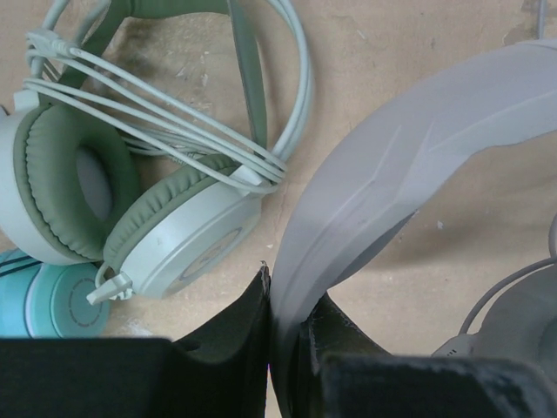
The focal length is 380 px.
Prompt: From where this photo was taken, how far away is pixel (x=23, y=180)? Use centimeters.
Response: Close to 20.3cm.

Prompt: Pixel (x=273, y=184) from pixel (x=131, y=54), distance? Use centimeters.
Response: Around 14.9cm, point to point.

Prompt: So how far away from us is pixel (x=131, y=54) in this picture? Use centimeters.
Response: Around 28.6cm.

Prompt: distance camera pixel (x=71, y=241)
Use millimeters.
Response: Roughly 216mm from the viewpoint.

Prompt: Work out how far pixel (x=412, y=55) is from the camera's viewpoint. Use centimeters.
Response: Pixel (x=412, y=55) sits about 26.8cm away.

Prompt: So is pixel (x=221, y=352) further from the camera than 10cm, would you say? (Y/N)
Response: N

